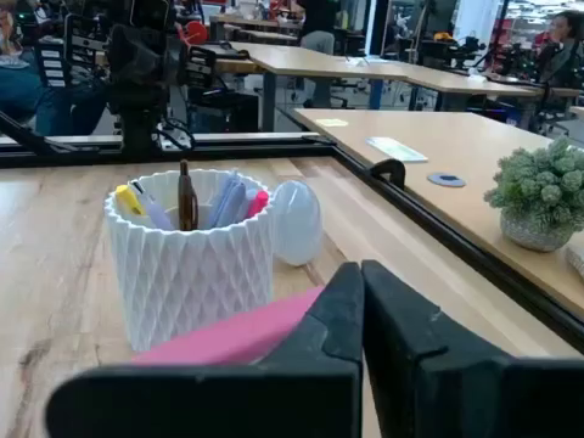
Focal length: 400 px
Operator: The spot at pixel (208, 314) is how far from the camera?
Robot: I'd say 28.2 cm.
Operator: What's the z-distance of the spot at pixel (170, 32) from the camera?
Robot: About 54.1 cm.
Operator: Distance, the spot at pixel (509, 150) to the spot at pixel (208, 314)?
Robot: Estimated: 95.1 cm.
